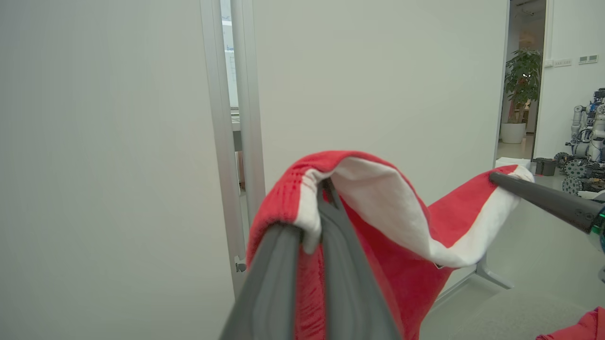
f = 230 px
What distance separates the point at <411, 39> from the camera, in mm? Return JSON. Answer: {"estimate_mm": 572}
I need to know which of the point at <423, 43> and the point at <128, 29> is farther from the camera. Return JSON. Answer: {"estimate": "point at <423, 43>"}
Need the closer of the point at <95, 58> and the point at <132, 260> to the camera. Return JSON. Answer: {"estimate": "point at <95, 58>"}
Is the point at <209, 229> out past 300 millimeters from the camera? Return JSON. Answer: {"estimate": true}
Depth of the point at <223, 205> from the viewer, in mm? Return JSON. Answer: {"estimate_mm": 423}
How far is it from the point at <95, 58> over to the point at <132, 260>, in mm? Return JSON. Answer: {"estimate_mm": 315}
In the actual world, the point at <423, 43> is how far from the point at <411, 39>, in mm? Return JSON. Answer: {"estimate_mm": 48}
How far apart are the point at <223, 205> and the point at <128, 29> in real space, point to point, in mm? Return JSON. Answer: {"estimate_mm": 310}
